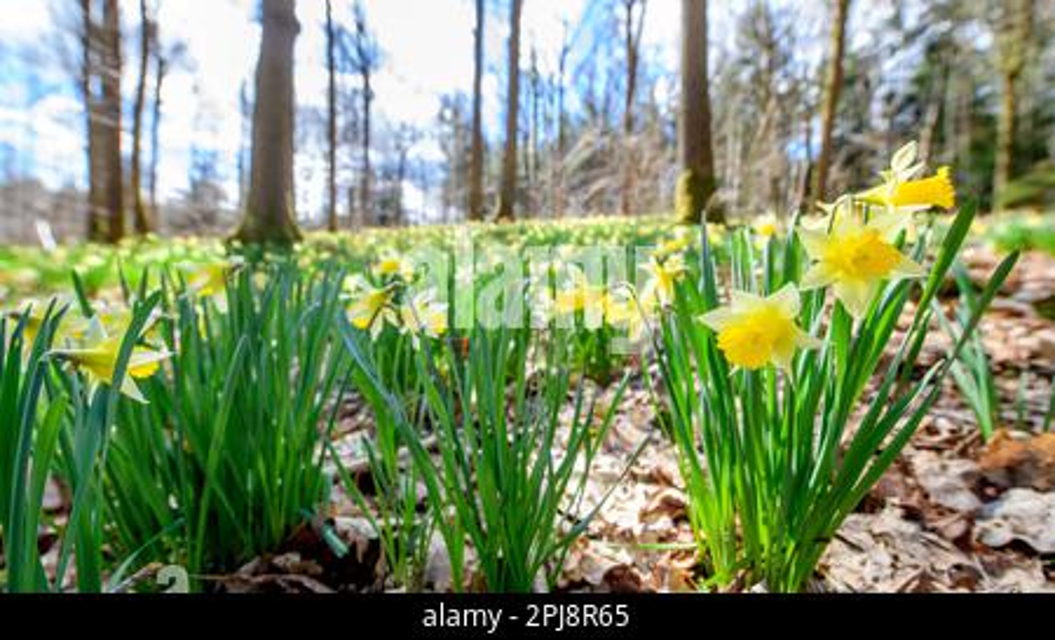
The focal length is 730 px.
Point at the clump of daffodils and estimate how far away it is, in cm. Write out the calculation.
Pixel: (807, 371)
Edge pixels: (709, 582), (915, 146)
Size in pixels = √((915 − 709)² + (582 − 146)²) = 482 px
Real size ≈ 27.7 cm
Depth = focal length × real size / size in pixels = 730 × 27.7 / 482 = 42.0 cm
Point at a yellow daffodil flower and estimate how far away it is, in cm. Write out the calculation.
Pixel: (856, 259)
Edge pixels: (812, 259), (922, 268)
Size in pixels = √((922 − 812)² + (268 − 259)²) = 110 px
Real size ≈ 5.8 cm
Depth = focal length × real size / size in pixels = 730 × 5.8 / 110 = 38.5 cm
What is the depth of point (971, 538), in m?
0.495
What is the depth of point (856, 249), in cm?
38.7
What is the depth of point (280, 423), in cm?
49.4
